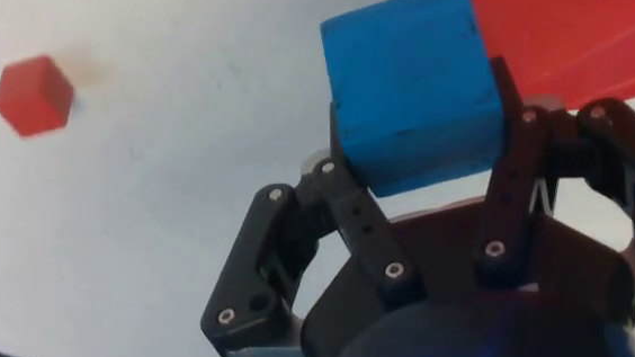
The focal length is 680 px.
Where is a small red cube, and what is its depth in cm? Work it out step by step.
Position in the image: (33, 95)
Edges: (23, 61), (43, 131)
Apparent size = sqrt((43 - 23)^2 + (131 - 61)^2) = 73 px
Real size: about 4.0 cm
Depth = focal length * real size / apparent size = 680 * 4.0 / 73 = 37.3 cm
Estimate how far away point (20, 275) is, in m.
0.549
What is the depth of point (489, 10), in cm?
38.0
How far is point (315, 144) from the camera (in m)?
0.457
